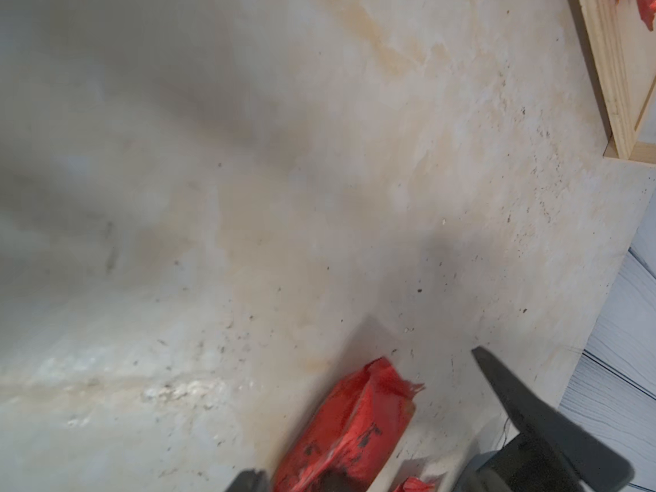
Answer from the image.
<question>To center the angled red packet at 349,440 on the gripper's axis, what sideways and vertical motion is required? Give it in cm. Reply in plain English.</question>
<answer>The sideways and vertical offset from the gripper's axis to the angled red packet at 349,440 is 0.3 centimetres left and 6.2 centimetres down.</answer>
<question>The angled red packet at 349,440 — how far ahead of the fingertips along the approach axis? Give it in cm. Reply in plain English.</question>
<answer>The remaining forward travel before the fingers are even with the angled red packet at 349,440 is 6.3 centimetres.</answer>
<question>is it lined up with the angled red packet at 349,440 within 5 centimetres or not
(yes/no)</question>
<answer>no</answer>
